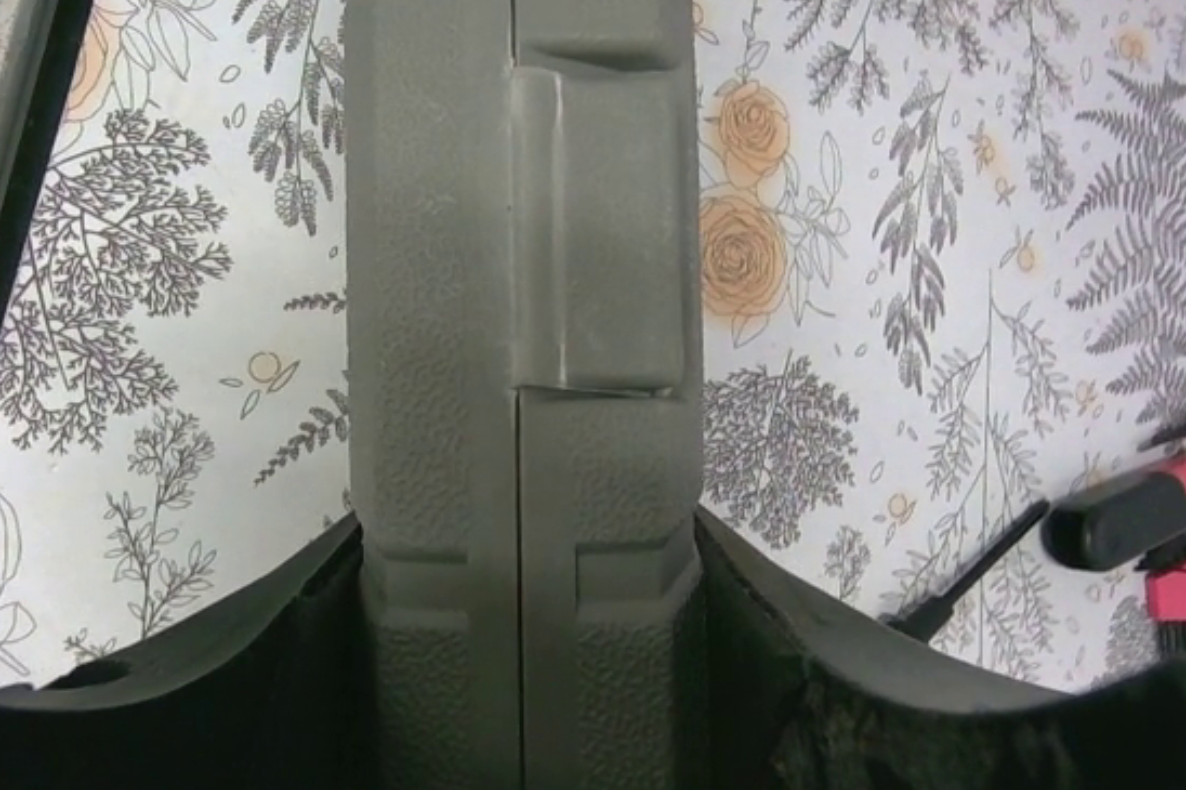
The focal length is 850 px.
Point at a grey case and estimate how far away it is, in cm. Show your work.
Pixel: (522, 193)
Opposite edges: (354, 407), (698, 401)
Span in the image = sqrt((698 - 354)^2 + (407 - 401)^2) = 344 px
True span: about 4.4 cm
Distance from the camera = focal length * true span / span in the image = 850 * 4.4 / 344 = 10.9 cm
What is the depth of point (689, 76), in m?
0.108
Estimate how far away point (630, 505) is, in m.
0.105
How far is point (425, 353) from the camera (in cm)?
10.6
